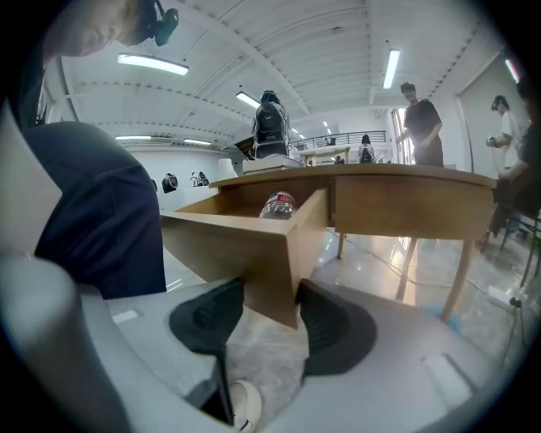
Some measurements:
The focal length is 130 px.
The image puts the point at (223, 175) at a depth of 49.6 cm.
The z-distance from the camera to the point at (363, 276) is 51.7 cm.
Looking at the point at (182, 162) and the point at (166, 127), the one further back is the point at (182, 162).
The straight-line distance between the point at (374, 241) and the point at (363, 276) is 46.6 cm.
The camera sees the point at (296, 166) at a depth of 52.4 cm.
